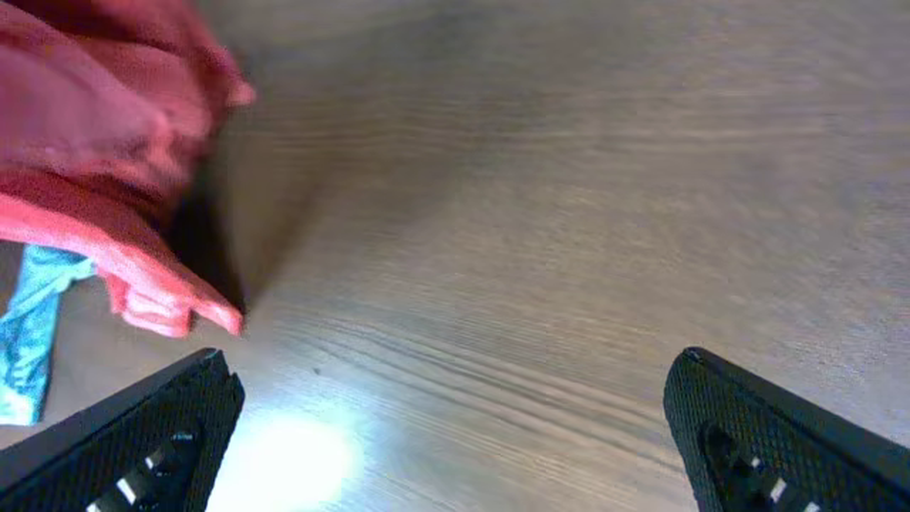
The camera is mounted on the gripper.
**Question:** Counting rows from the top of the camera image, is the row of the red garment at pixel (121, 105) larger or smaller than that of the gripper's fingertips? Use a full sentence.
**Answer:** The row number is smaller for the red garment at pixel (121, 105).

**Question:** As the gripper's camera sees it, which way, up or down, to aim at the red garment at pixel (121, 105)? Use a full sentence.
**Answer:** Pointing the TCP at the red garment at pixel (121, 105) means moving it in the image up.

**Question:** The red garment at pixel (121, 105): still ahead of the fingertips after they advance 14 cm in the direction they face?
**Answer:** Yes.

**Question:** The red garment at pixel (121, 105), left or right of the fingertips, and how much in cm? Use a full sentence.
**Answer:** The side-to-side move that centers the gripper on the red garment at pixel (121, 105) is 26.0 cm to the left.

